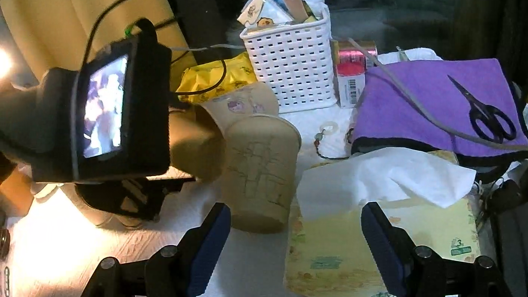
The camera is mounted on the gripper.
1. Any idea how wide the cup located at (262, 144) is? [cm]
Around 5.6 cm
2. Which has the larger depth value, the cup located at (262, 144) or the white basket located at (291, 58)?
The white basket
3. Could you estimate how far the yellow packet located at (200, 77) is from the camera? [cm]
Around 29.3 cm
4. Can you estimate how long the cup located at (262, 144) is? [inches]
Around 3.8 in
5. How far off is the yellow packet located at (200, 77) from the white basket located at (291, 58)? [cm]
Around 13.6 cm
